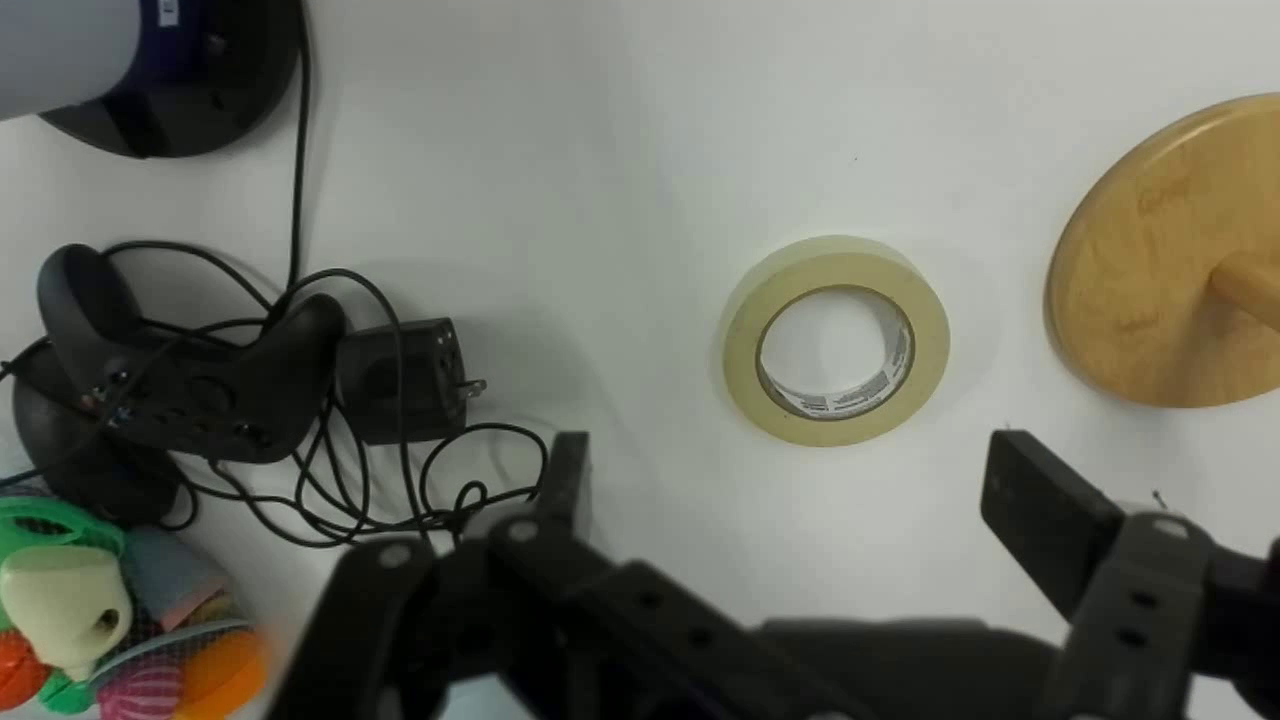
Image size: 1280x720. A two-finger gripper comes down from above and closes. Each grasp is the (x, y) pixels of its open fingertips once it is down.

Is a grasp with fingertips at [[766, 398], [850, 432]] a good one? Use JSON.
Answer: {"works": false, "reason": "too_narrow"}

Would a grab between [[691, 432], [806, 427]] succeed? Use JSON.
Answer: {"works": false, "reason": "finger_hits_object"}

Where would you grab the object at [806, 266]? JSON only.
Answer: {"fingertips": [[869, 330], [959, 298]]}

